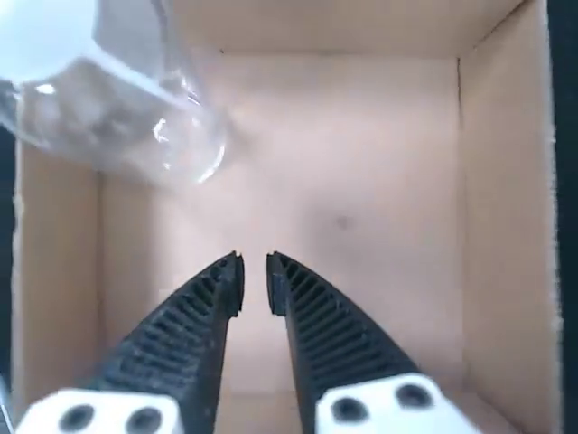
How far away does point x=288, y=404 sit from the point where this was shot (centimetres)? 18.0 centimeters
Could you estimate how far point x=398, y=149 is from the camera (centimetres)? 18.5 centimeters
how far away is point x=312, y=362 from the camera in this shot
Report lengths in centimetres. 9.1 centimeters
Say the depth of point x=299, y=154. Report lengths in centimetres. 18.3 centimeters
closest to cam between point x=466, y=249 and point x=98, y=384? point x=98, y=384
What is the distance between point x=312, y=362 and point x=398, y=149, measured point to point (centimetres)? 12.1 centimeters
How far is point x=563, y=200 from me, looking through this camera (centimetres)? 18.3 centimeters
